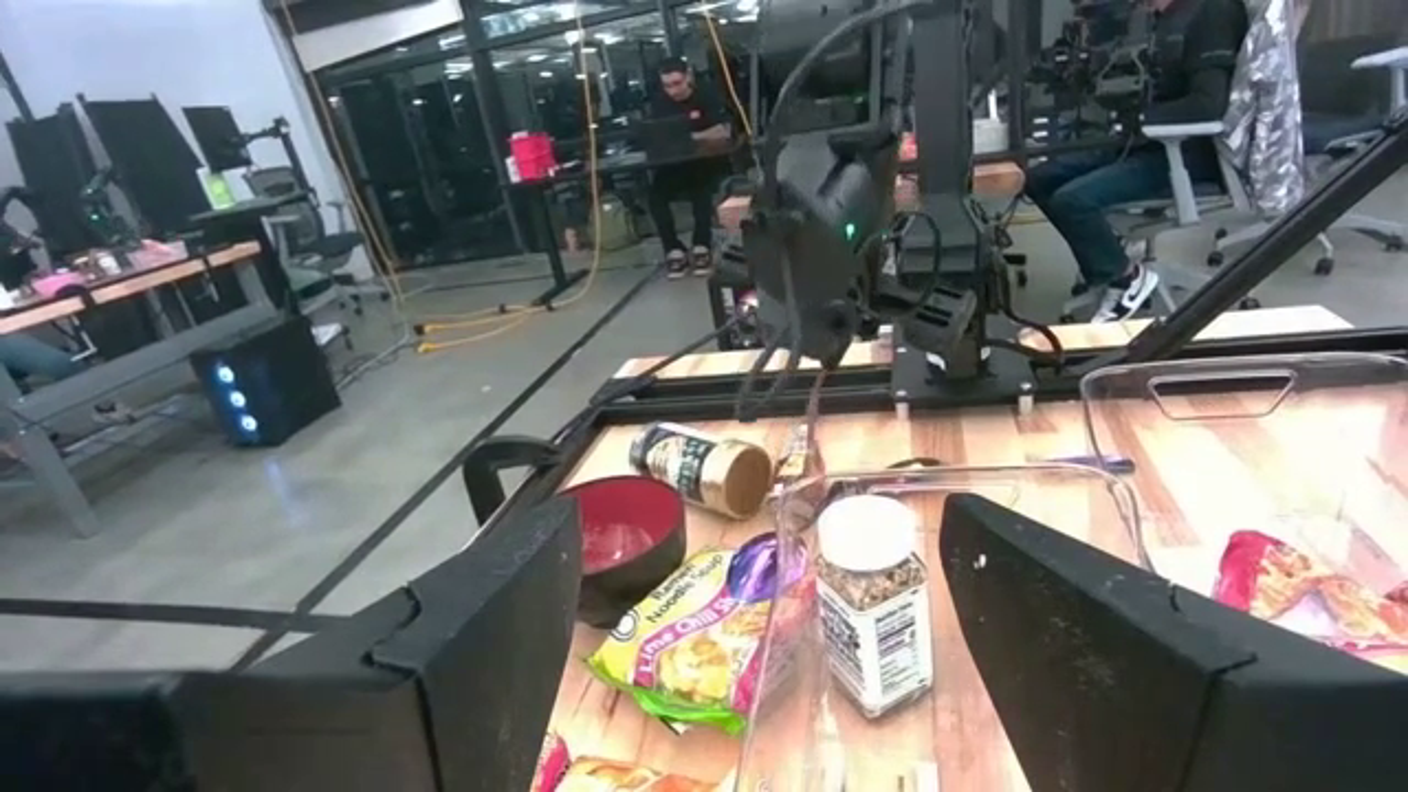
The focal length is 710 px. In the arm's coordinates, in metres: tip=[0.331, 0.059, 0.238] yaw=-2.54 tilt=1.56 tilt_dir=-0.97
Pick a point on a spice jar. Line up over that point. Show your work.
Spice jar: at (876, 603)
Spot straight below the gripper: below the picture
Gap right in the picture ≈ 0.040 m
Gap up in the picture ≈ 0.185 m
Picture right, in the arm's axes = (cos(yaw), sin(yaw)) = (cos(-2.54), sin(-2.54)) = (-0.824, -0.566)
Picture up, in the arm's axes = (-sin(yaw), cos(yaw)) = (0.566, -0.824)
Move = gap right × picture right + gap up × picture up = 0.040 × (-0.824, -0.566) + 0.185 × (0.566, -0.824) = (0.072, -0.175) m
Goal = tip + move = (0.331, 0.059) + (0.072, -0.175) = (0.403, -0.116) m
Distance to move = √(0.072² + (-0.175)²) = 0.189 m
Lined up already (within 0.02 m)? 0.189 ≥ 0.02, so no
